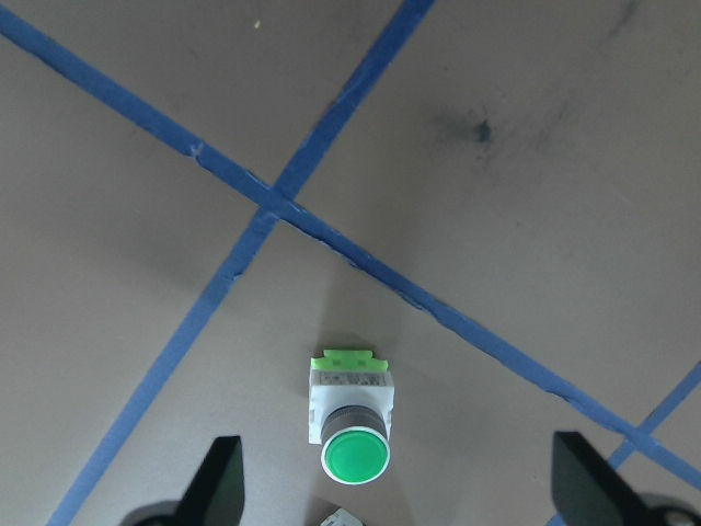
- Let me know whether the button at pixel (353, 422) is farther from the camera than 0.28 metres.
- no
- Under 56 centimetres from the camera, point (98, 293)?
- yes
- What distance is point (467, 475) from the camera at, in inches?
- about 10.9 inches
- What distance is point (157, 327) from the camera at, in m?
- about 0.238 metres
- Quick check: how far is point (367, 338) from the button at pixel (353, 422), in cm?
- about 5.5 centimetres
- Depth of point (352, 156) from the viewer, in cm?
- about 22.3 centimetres
